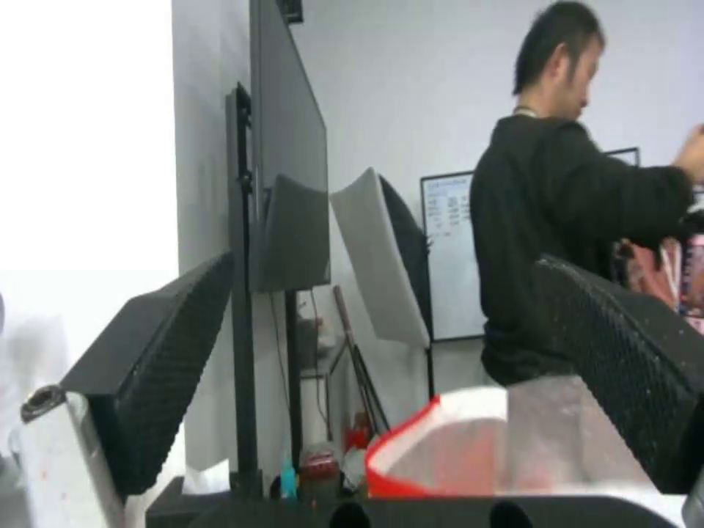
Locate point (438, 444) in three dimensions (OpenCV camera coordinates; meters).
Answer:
(0.090, 0.142, 0.372)

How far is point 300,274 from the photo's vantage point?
1063 millimetres

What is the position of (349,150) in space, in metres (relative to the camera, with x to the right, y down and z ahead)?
(-0.030, -0.743, 3.162)

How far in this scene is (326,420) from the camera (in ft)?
6.27

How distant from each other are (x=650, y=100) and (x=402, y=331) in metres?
2.42

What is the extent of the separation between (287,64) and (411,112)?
7.427 feet

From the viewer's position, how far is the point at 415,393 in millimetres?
2912

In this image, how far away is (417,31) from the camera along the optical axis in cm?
309.9

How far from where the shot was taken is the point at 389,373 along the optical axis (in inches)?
115.39

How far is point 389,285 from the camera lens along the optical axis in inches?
70.22

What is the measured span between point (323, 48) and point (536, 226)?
109.84 inches

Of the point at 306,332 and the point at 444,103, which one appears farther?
the point at 444,103

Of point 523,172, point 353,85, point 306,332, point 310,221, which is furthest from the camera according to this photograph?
point 353,85

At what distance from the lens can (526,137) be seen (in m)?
0.96

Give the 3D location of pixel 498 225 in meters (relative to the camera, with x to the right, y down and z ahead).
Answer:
(0.403, -0.078, 0.992)

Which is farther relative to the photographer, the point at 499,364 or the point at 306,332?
the point at 306,332

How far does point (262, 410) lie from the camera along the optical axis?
3.623ft

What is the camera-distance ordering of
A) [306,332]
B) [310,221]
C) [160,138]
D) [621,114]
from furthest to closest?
[621,114], [306,332], [310,221], [160,138]

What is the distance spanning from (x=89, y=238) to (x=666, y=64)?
362.7cm

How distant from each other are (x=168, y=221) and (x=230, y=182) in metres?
0.17

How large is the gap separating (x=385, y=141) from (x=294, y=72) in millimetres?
2118

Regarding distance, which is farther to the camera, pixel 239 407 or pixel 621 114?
pixel 621 114

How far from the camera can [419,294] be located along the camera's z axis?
5.775 ft
